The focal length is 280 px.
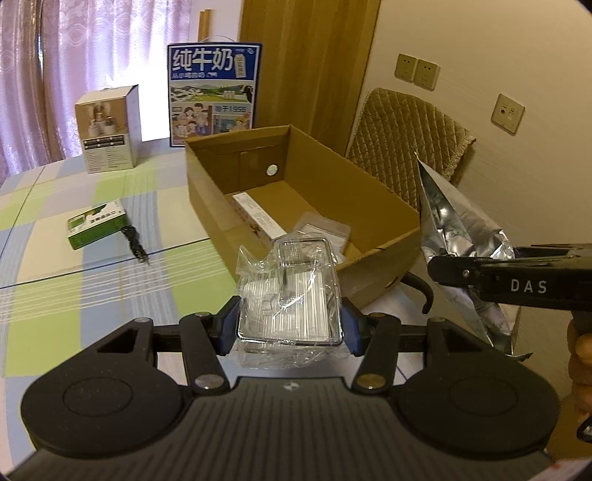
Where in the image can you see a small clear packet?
(326,229)

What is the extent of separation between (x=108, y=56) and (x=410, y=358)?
163.8 centimetres

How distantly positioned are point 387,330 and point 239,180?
46.9cm

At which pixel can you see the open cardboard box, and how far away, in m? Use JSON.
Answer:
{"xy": [389, 207], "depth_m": 0.368}

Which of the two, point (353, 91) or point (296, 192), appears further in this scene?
point (353, 91)

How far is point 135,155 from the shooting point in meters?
0.569

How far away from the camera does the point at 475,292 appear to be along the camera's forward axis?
15.4cm

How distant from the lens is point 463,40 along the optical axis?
20.27 inches

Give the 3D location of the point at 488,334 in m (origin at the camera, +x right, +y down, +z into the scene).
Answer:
(0.150, 0.074, 0.160)

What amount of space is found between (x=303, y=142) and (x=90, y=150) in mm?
479

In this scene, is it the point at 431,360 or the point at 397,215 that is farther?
the point at 397,215

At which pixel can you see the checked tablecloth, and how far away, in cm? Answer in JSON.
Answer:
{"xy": [93, 281], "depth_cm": 32.7}

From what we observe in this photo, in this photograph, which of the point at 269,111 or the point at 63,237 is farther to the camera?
the point at 269,111

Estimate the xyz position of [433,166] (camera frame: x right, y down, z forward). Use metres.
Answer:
(0.401, -0.196, 0.686)

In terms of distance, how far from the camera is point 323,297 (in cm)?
14.5

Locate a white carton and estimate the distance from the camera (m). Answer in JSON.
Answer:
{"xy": [108, 130], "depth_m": 0.474}

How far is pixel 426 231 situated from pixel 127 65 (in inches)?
60.05

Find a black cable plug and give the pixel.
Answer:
(135, 244)

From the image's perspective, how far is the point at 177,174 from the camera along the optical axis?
560 mm

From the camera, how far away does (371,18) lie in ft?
2.353

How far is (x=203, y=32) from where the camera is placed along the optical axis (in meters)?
0.815

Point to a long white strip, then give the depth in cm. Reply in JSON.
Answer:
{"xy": [255, 217], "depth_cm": 42.0}

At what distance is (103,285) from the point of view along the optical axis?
327 mm
